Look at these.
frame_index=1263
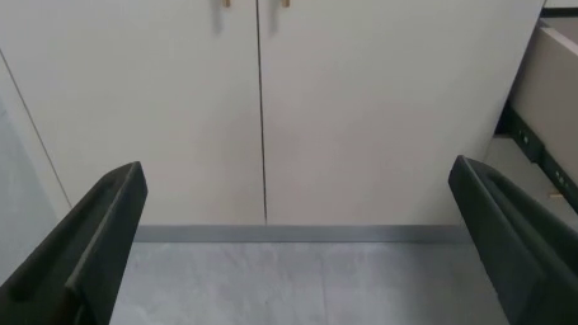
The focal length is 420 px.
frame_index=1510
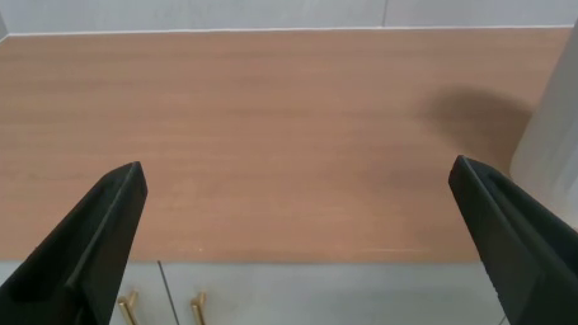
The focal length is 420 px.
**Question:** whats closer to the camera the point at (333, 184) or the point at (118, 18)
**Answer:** The point at (333, 184).

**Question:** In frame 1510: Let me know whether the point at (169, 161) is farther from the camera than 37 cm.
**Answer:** Yes.

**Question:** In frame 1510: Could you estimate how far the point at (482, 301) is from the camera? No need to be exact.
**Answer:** Approximately 47 cm.

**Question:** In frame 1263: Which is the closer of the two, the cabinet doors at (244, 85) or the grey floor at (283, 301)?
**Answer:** The cabinet doors.

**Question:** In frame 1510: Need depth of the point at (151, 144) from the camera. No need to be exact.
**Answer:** Approximately 53 cm.

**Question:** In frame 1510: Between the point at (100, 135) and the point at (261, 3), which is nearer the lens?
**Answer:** The point at (100, 135).

